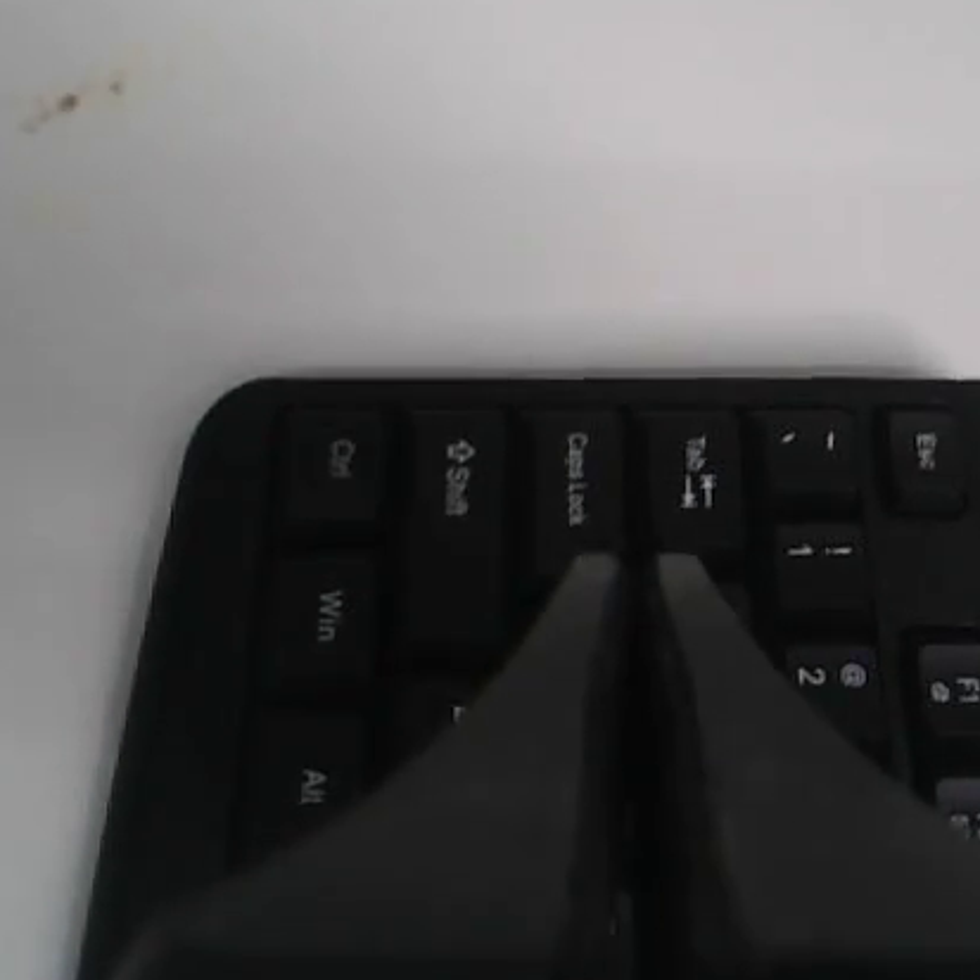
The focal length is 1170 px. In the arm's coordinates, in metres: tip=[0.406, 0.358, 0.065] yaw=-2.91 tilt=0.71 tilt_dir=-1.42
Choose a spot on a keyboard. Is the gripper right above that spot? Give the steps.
Keyboard: pixel (371, 542)
Going straight down, the gripper lands at: (588, 742)
Offset right in the image ≈ -0.035 m
Offset up in the image ≈ 0.029 m
Image right, in the arm's axes = (cos(yaw), sin(yaw)) = (cos(-2.91), sin(-2.91)) = (-0.973, -0.230)
Image up, in the arm's axes = (-sin(yaw), cos(yaw)) = (0.230, -0.973)
Move = offset right × image right + offset up × image up = -0.035 × (-0.973, -0.230) + 0.029 × (0.230, -0.973) = (0.041, -0.020) m
New position = tip + move = (0.406, 0.358) + (0.041, -0.020) = (0.447, 0.338) m
Distance to move = √(0.041² + (-0.020)²) = 0.046 m
Lined up (within 0.02 m)? 0.046 ≥ 0.02, so no
